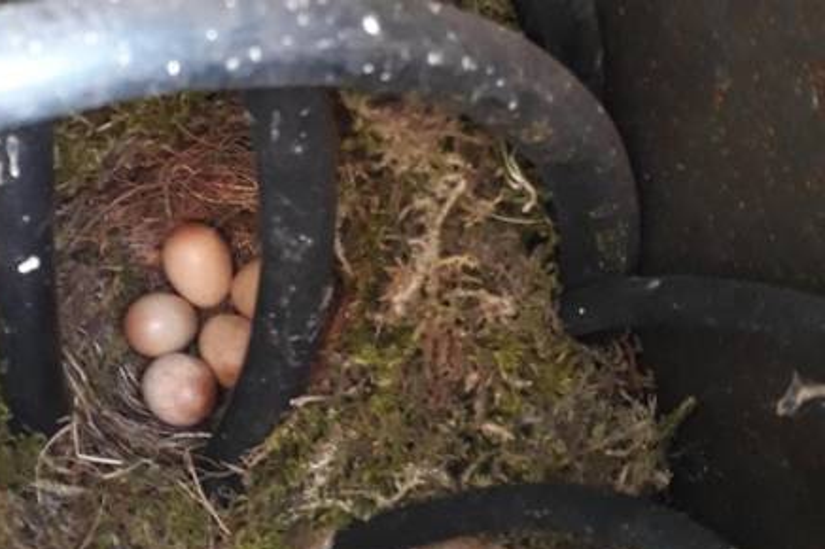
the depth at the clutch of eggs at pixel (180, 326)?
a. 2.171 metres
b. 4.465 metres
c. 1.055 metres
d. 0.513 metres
d
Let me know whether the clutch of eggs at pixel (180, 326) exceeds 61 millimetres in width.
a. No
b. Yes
a
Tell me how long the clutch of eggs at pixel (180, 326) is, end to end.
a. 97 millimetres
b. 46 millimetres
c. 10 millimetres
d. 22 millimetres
b
